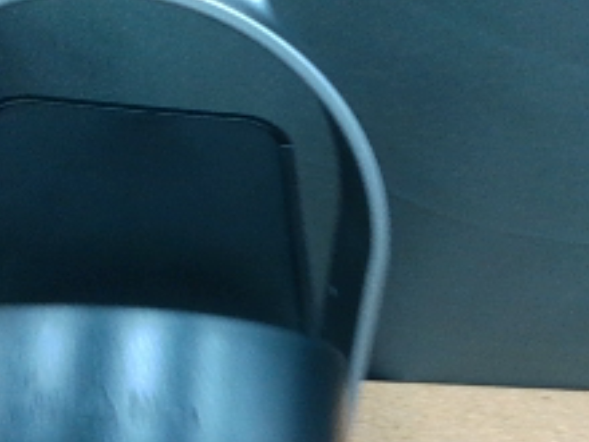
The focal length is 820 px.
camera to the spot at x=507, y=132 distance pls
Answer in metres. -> roughly 0.44 metres
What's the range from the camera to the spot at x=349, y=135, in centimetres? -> roughly 17 centimetres
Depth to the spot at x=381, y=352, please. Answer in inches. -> roughly 24 inches
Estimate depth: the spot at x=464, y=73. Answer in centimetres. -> roughly 42 centimetres
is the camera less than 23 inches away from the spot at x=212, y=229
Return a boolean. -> true
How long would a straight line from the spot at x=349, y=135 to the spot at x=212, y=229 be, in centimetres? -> roughly 12 centimetres
